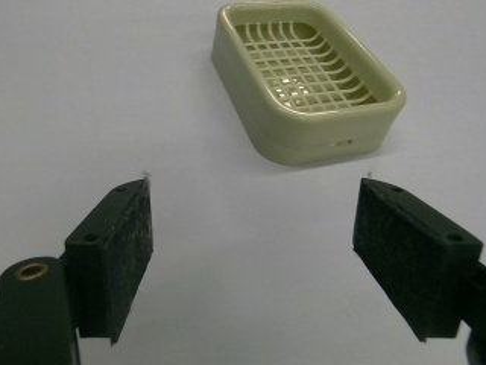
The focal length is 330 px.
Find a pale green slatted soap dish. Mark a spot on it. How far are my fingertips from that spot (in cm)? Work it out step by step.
Where the fingertips would meet: at (246, 204), depth ≈ 11.4 cm
Pale green slatted soap dish: at (318, 96), depth ≈ 19.6 cm
Ahead = object depth - fingertip depth = 19.6 - 11.4 = 8.2 cm
Right of the fingertips ≈ 4.9 cm
Down from the fingertips ≈ -5.9 cm
Total distance = √(ahead² + right² + down²) = √(8.2² + 4.9² + (-5.9)²) = 11.2 cm
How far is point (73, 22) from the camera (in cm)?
25.1
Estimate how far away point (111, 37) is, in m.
0.243
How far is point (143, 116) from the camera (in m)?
0.196
